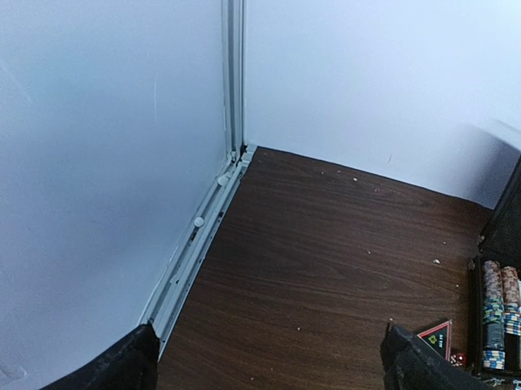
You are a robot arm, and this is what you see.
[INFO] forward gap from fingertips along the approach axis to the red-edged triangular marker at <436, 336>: 14 cm.
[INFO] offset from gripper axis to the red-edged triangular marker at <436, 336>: Right: 24 cm, then down: 21 cm.
